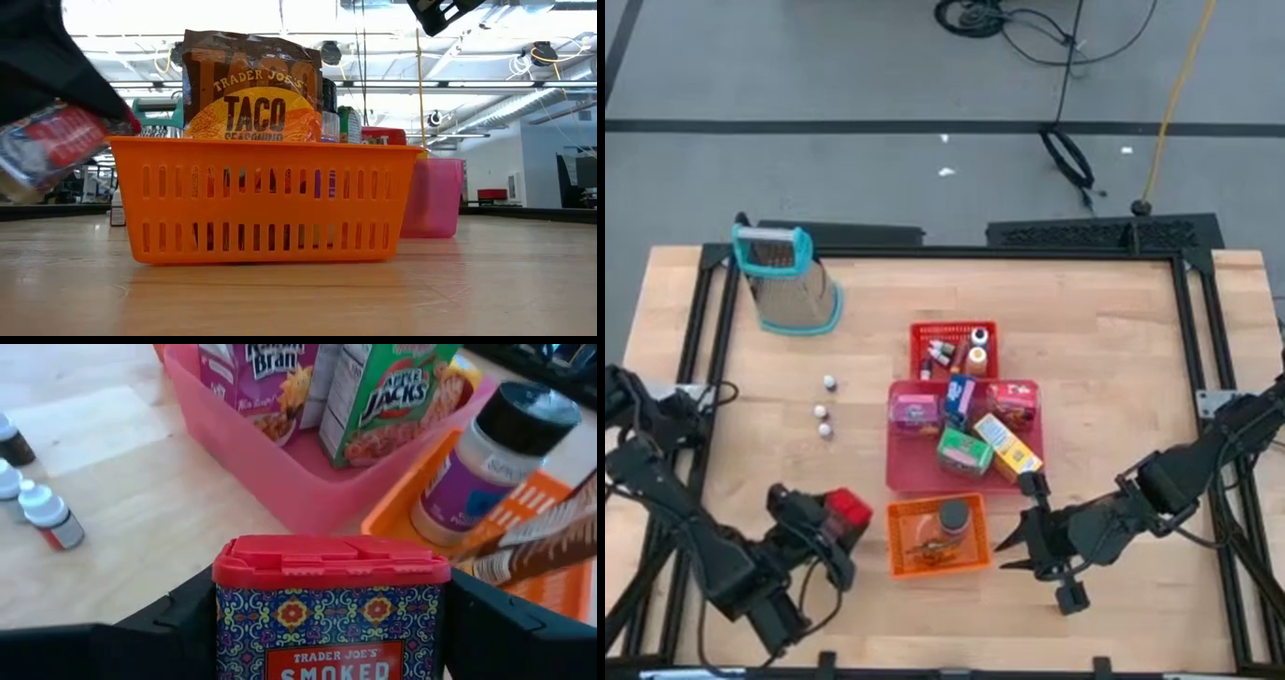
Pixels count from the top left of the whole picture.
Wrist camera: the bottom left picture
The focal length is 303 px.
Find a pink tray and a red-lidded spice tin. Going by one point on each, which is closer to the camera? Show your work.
Pink tray: at (279, 470), depth ≈ 18.4 cm
Red-lidded spice tin: at (329, 601), depth ≈ 6.8 cm
Compare the depths: 6.8 < 18.4
Closer: red-lidded spice tin
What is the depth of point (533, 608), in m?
0.066
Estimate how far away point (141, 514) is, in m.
0.210
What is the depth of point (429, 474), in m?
0.229
